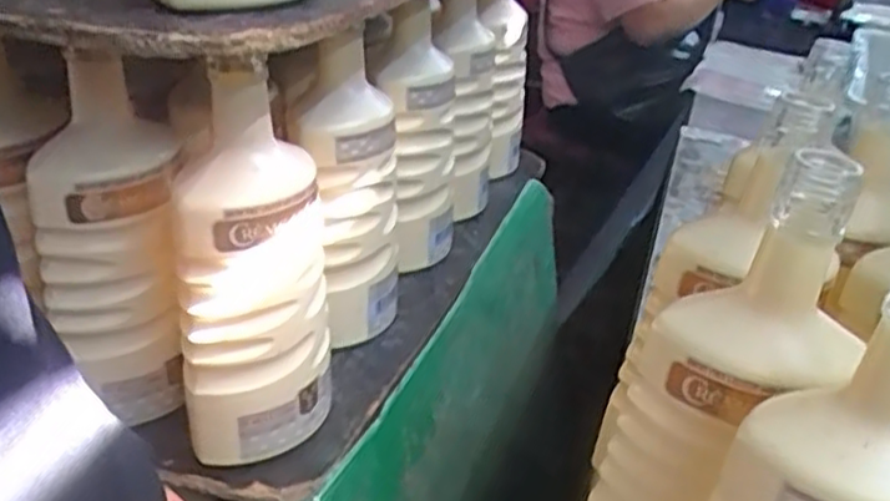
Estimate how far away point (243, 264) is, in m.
0.425
